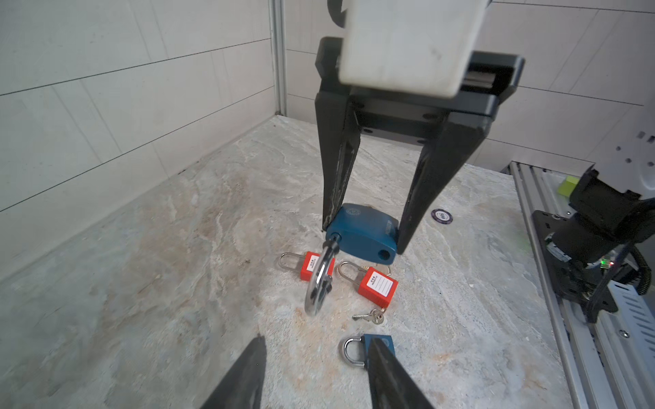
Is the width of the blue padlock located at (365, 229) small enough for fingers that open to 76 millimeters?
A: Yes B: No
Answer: A: Yes
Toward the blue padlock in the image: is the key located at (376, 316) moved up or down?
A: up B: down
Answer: A: up
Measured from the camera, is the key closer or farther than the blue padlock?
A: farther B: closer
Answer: A: farther
